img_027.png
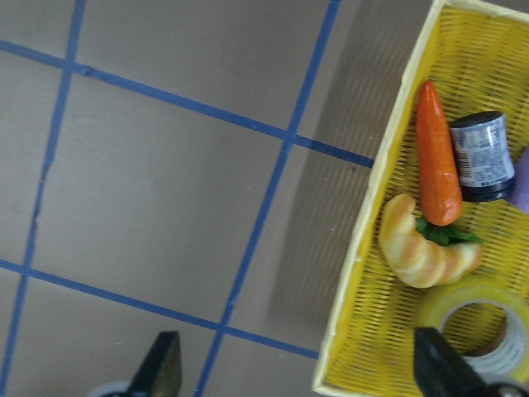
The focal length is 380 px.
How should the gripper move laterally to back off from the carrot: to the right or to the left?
left

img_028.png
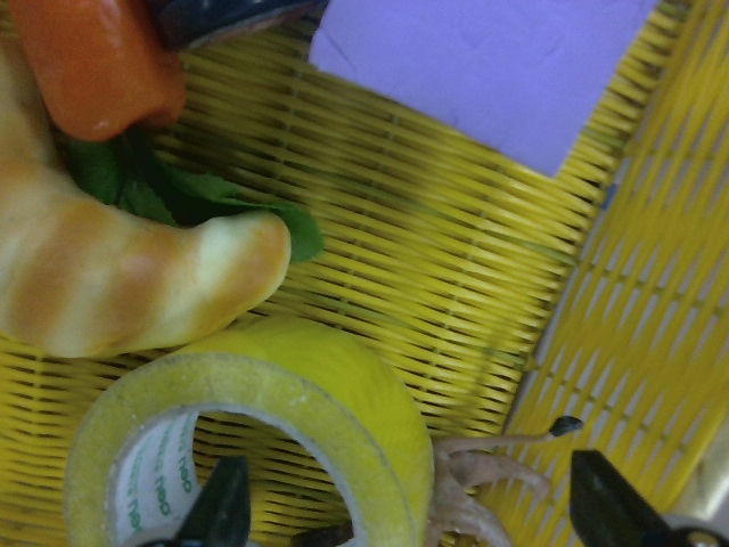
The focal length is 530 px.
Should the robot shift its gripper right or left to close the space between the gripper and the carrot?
left

